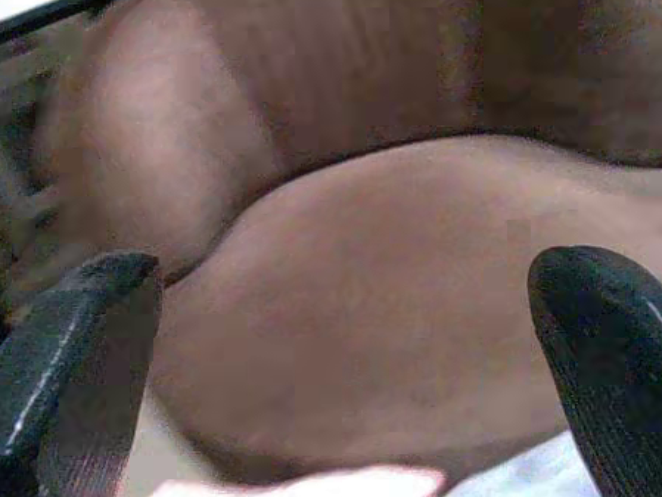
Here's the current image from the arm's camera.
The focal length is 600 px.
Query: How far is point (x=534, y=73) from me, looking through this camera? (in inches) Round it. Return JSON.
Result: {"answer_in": 33}
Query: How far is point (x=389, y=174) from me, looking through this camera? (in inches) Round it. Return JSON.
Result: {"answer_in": 34}
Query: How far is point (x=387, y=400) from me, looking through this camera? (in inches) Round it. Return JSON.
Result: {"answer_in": 24}
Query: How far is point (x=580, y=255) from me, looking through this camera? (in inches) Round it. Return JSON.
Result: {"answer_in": 4}
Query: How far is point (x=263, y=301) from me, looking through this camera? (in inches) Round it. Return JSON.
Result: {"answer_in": 28}
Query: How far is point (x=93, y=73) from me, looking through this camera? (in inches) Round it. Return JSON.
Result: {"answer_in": 31}
